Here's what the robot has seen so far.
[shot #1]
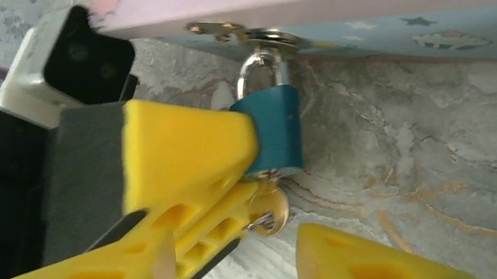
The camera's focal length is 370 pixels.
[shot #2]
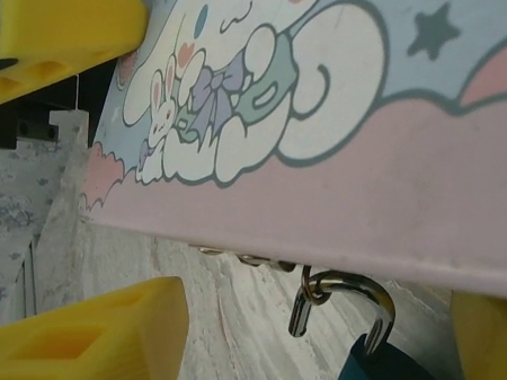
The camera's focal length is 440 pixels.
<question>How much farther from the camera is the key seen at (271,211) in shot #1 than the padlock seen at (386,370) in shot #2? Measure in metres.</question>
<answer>0.029 meters.</answer>
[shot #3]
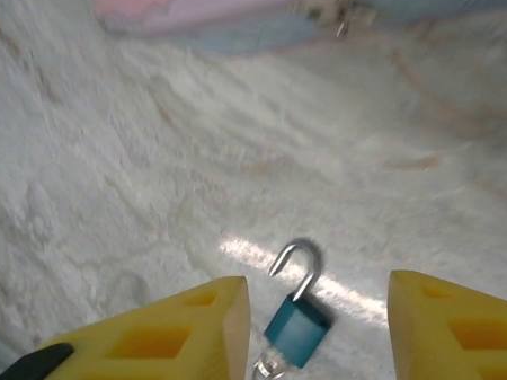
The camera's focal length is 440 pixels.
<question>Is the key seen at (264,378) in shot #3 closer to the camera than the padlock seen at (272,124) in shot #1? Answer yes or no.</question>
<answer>No.</answer>
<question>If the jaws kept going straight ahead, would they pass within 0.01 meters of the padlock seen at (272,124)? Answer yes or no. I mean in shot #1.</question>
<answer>No.</answer>
